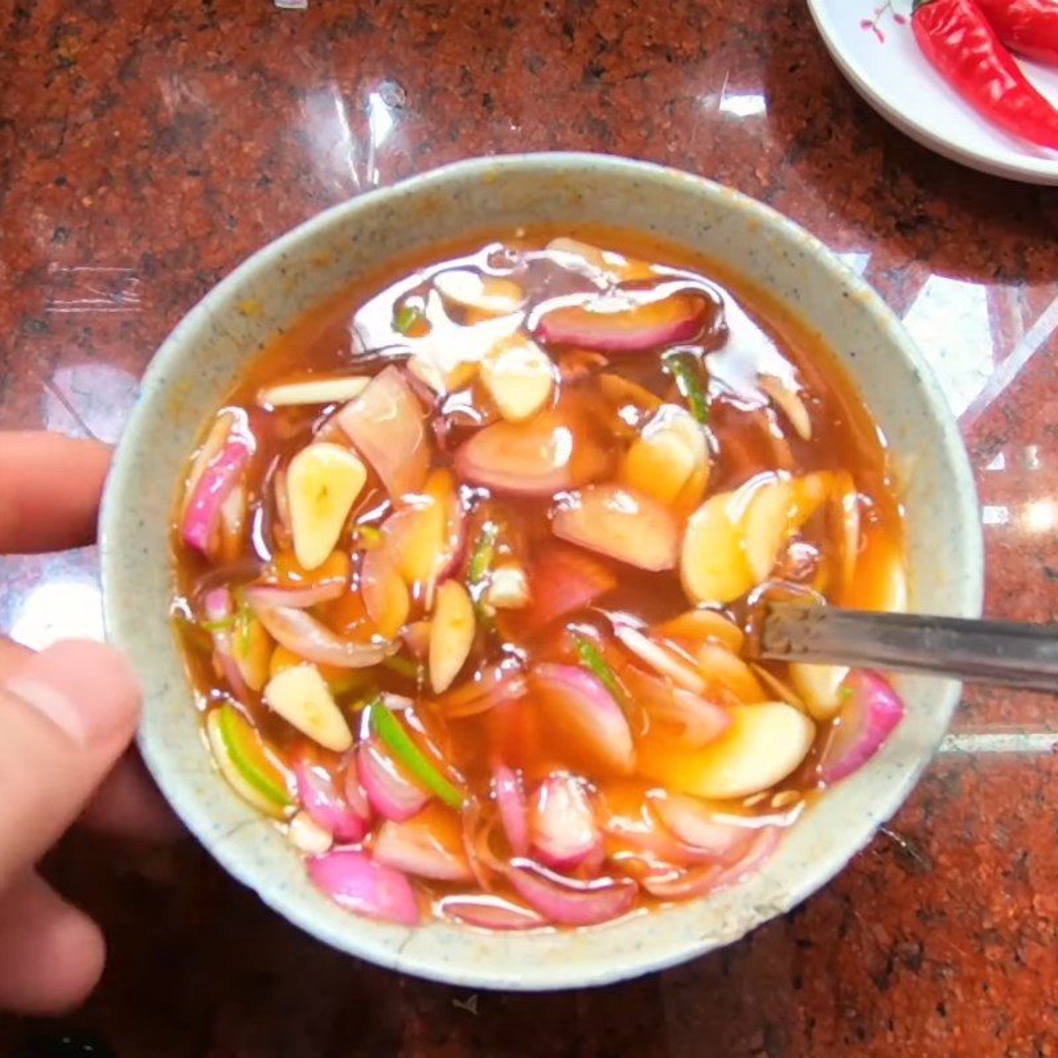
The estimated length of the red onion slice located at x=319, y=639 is 18 mm.
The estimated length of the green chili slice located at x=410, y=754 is 18 mm.
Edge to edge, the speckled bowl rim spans 110 mm.
